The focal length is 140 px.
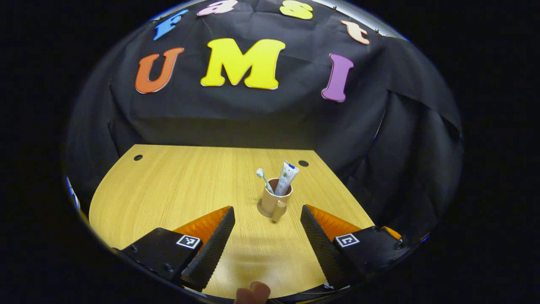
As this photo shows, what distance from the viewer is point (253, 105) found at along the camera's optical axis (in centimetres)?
47.0

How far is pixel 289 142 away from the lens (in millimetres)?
633

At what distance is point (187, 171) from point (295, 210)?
1.392 feet

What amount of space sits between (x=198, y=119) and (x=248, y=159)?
0.953 feet

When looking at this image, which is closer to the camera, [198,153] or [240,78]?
[240,78]

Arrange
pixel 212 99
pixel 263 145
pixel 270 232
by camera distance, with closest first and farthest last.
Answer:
pixel 270 232 → pixel 212 99 → pixel 263 145

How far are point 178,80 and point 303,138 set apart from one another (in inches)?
24.66

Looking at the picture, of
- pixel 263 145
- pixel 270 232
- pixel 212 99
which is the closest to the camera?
pixel 270 232

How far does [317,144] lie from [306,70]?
1.372 feet

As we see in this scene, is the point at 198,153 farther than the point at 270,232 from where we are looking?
Yes

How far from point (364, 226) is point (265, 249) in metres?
0.36

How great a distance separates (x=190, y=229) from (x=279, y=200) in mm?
260

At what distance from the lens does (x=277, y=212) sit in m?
0.31

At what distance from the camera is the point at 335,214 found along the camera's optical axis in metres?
0.38

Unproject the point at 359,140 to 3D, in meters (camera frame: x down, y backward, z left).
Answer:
(-0.088, -0.609, -0.490)

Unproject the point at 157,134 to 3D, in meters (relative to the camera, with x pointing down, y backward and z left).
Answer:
(-0.107, -0.443, 0.498)

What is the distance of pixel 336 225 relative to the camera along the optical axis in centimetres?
8.5

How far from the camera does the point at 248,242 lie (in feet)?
0.89

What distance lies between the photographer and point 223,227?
0.10 meters

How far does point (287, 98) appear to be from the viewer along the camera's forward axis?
19.19 inches

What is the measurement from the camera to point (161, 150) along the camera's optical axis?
20.12 inches

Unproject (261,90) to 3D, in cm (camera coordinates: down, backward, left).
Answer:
(-27.2, -44.8, 2.5)

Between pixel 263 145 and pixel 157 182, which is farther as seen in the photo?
pixel 263 145
